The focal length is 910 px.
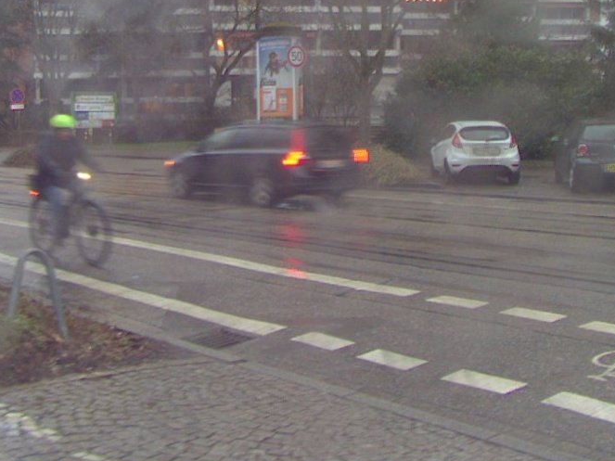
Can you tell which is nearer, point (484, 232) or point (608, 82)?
point (484, 232)

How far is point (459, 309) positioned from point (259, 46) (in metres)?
20.8

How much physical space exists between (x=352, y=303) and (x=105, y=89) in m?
53.0

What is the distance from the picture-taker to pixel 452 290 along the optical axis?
852cm

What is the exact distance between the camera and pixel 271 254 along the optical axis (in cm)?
1061

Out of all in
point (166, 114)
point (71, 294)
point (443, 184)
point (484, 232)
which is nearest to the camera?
point (71, 294)

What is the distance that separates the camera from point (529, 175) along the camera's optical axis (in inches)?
888

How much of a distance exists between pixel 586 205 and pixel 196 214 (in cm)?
653

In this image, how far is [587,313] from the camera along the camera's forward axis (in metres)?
7.65

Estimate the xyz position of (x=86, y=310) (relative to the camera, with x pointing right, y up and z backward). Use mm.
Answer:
(-1971, -688, -8026)

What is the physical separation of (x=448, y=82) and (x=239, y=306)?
2299 cm

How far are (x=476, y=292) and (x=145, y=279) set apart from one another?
10.4ft

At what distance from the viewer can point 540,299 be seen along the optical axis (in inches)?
322

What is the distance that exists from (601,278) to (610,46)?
1713 centimetres

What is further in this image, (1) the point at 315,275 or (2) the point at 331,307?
(1) the point at 315,275

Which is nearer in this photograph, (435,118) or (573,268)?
(573,268)

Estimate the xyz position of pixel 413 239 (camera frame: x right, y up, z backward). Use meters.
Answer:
(1.28, -0.09, -11.71)

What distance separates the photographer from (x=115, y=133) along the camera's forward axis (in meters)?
50.3

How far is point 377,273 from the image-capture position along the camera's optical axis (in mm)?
9253

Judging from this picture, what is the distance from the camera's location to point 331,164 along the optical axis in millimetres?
15752

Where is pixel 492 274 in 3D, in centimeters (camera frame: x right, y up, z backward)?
(176, -40, -927)

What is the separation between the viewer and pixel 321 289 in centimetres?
880

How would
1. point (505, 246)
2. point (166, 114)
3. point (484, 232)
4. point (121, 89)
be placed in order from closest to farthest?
point (505, 246), point (484, 232), point (166, 114), point (121, 89)
